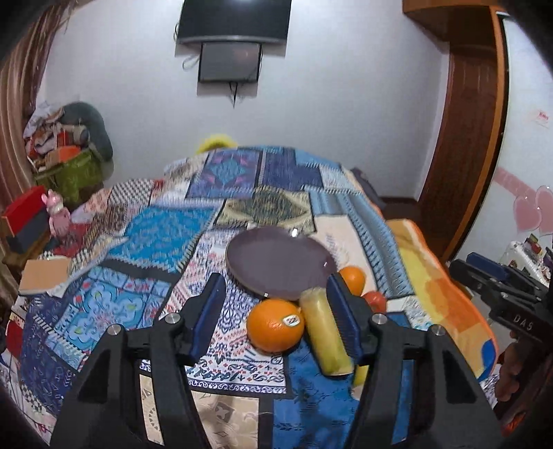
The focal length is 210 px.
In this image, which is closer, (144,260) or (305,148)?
(144,260)

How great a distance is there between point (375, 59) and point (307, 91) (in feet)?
2.286

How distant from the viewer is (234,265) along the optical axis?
1.060 feet

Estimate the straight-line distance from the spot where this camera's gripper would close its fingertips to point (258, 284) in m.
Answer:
0.188

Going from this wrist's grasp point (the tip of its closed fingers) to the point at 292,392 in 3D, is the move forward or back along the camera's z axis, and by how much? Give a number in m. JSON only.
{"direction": "forward", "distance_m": 0.033}

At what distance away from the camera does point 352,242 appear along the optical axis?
0.434 metres

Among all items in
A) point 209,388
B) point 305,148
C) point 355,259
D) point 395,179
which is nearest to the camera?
point 209,388

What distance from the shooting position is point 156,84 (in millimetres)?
1037

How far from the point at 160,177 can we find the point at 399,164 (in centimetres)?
214.1

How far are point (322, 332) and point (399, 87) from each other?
6.601ft

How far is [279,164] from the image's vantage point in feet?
2.360

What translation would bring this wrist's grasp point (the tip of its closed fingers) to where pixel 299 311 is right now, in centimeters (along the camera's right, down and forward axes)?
(2.5, 7.1, 10.5)

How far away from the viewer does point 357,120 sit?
149.6 cm

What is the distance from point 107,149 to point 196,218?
128.6 cm

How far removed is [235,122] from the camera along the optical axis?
1341mm

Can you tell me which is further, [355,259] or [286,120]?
[286,120]

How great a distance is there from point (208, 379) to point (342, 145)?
1745 mm

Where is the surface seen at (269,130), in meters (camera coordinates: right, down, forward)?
(-0.057, -0.661, 1.424)

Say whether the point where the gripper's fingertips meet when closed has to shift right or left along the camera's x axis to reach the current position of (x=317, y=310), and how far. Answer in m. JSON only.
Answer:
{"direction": "right", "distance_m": 0.047}

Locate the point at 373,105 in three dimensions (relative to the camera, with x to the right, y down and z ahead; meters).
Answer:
(0.790, -0.968, 1.435)

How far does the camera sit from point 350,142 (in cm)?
159.7

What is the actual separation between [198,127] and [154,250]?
4.031ft

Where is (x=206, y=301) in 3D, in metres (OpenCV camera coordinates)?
(-0.032, 0.035, 0.087)

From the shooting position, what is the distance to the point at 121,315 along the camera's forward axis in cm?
22.2

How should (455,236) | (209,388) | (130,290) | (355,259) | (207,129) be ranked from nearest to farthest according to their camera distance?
(209,388)
(130,290)
(355,259)
(455,236)
(207,129)

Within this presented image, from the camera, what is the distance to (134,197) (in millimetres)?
782

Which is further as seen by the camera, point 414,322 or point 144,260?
point 144,260
